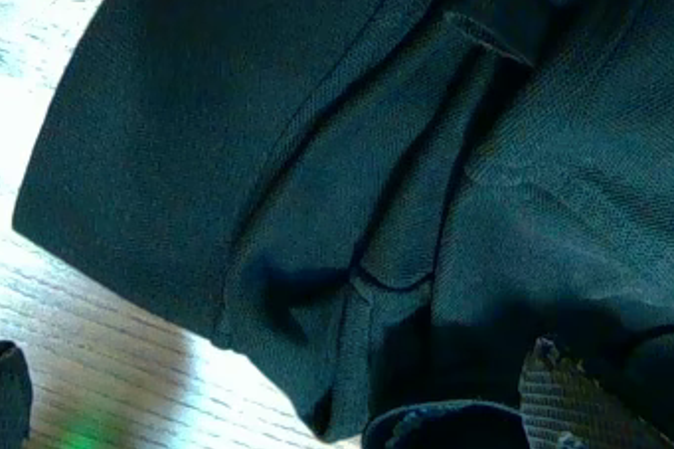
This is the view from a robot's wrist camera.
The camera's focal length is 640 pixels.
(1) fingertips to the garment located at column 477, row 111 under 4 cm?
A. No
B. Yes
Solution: A.
